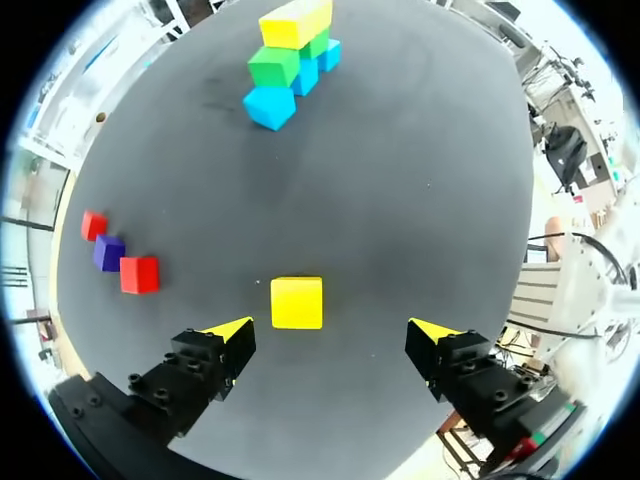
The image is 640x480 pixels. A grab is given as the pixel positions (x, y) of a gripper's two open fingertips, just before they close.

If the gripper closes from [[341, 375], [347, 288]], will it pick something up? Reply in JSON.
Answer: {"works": false, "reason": "misses"}

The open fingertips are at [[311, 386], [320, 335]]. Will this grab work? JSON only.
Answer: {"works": false, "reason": "misses"}

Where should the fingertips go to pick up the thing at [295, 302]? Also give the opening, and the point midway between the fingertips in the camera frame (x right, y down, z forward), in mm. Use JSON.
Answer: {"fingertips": [[263, 297], [337, 298]], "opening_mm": 53, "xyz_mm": [-21, 38, 143]}

